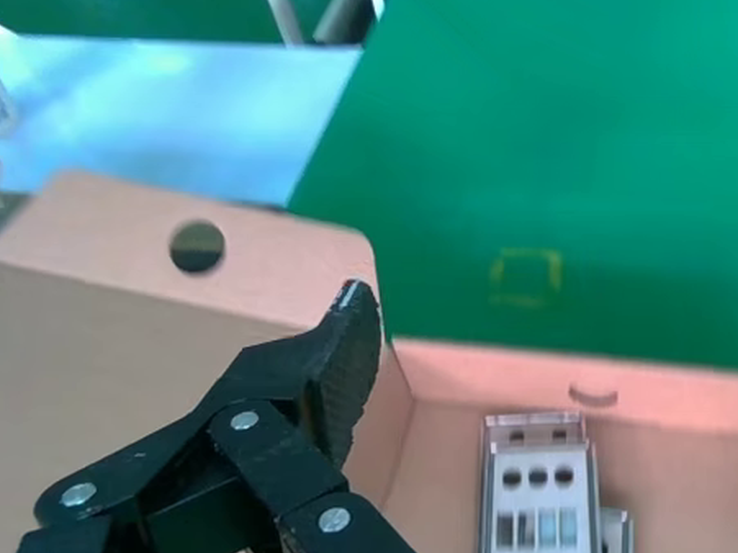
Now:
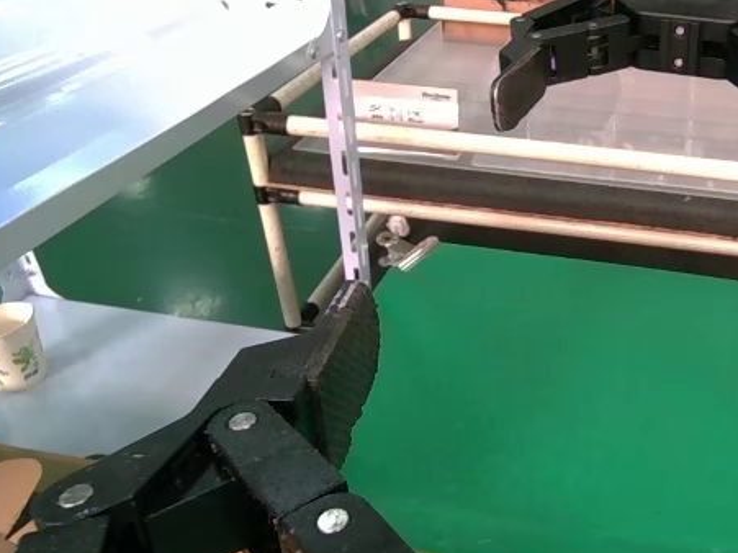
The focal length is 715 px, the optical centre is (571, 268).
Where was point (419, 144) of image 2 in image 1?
out of view
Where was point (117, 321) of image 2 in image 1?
[88, 56]
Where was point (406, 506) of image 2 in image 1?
[508, 199]
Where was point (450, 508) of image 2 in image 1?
[567, 197]
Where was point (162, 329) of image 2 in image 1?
[144, 61]
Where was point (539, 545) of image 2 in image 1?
[694, 231]
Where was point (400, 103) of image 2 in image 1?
out of view
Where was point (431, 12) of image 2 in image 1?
out of view
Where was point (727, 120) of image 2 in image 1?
out of view
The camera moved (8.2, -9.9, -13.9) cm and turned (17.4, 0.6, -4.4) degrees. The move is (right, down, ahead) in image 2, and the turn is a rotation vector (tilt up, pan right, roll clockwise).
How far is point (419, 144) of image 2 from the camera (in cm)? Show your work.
Match in image 1: out of view, so can't triangulate
Depth ≈ 101.4 cm
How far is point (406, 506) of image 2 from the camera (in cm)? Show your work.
Match in image 1: (508, 199)
Lens distortion: small
Corrected for the turn = (508, 199) rotated by (-17.4, -0.6, 4.4) degrees = (496, 413)
Parallax in y = 413 − 506 = -93 px
Pixels from centre = 413 − 268 = 145 px
Depth = (focal length × move down − pixels from centre × move ahead) / parallax = (715 × (-9.9) − 145 × (-13.9)) / (-93) = (-7078.5 − (-2015.5)) / (-93) = -5063 / (-93) = 54.4 cm
